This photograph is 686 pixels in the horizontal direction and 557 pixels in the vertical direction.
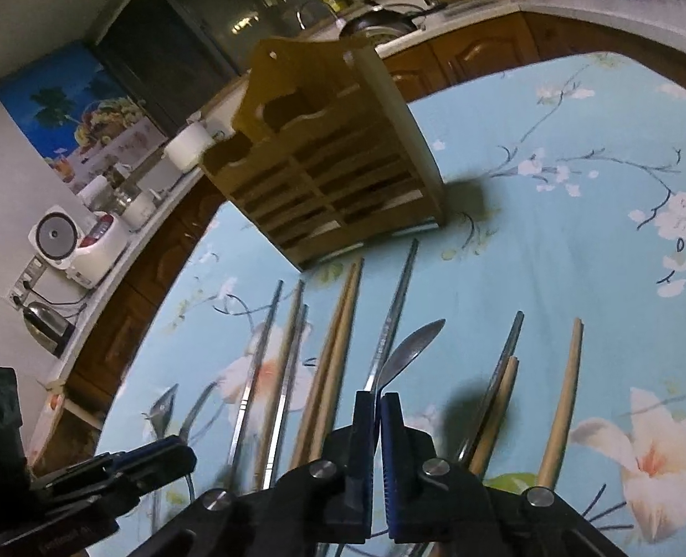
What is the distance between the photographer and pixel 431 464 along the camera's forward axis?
75mm

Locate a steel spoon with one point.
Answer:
(413, 346)

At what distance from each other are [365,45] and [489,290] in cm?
19.2

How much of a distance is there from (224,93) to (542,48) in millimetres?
1684

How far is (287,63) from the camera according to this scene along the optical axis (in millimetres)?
230

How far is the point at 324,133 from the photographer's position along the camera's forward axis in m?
0.207

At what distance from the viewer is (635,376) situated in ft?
0.323

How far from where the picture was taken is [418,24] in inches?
40.72

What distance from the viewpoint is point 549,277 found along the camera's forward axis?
157 millimetres

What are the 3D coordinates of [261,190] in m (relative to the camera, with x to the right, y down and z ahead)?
(-0.063, -0.068, 0.253)

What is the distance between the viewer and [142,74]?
69.93 inches

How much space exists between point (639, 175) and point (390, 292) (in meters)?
0.196

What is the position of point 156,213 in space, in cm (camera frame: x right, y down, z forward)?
(-80.7, -29.4, 130.5)

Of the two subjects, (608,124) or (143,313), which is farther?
(143,313)

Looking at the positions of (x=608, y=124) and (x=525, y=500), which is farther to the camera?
(x=608, y=124)

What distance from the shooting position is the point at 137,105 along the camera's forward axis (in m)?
1.880

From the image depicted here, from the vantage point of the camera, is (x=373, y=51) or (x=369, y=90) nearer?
(x=369, y=90)

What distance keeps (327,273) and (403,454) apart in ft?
0.679
